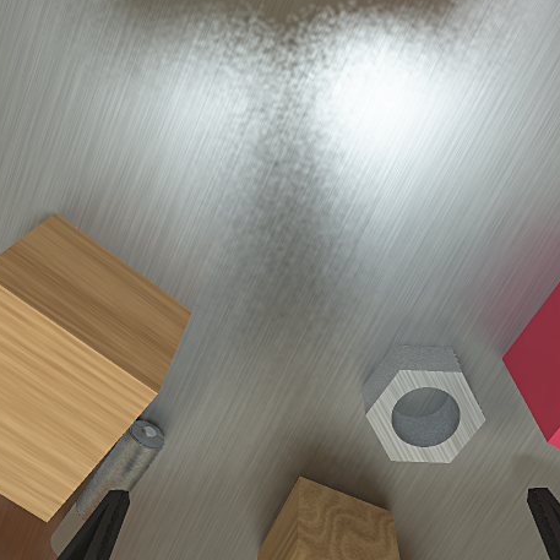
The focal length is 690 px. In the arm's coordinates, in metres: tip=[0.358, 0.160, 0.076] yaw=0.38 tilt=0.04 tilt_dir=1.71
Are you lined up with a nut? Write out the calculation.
Nut: pixel (433, 428)
Where the gripper would land: (326, 457)
Offset right in the image ≈ 0.028 m
Offset up in the image ≈ 0.013 m
Image right, in the arm's axes = (cos(yaw), sin(yaw)) = (cos(0.38), sin(0.38)) = (0.929, 0.371)
Image up, in the arm's axes = (-sin(yaw), cos(yaw)) = (-0.371, 0.929)
Move = offset right · image right + offset up · image up = 0.028 · (0.929, 0.371) + 0.013 · (-0.371, 0.929) = (0.021, 0.022) m
New position = tip + move = (0.358, 0.160) + (0.021, 0.022) = (0.379, 0.182) m
Length of the move = √(0.021² + 0.022²) = 0.030 m
Lined up (within 0.02 m)? 0.030 ≥ 0.02, so no
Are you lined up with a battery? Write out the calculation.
Battery: pixel (112, 477)
Where the gripper would land: (326, 457)
Offset right in the image ≈ -0.055 m
Offset up in the image ≈ 0.002 m
Image right, in the arm's axes = (cos(yaw), sin(yaw)) = (cos(0.38), sin(0.38)) = (0.929, 0.371)
Image up, in the arm's axes = (-sin(yaw), cos(yaw)) = (-0.371, 0.929)
Move = offset right · image right + offset up · image up = -0.055 · (0.929, 0.371) + 0.002 · (-0.371, 0.929) = (-0.052, -0.019) m
New position = tip + move = (0.358, 0.160) + (-0.052, -0.019) = (0.306, 0.141) m
Length of the move = √((-0.052)² + (-0.019)²) = 0.055 m
Lined up (within 0.02 m)? 0.055 ≥ 0.02, so no
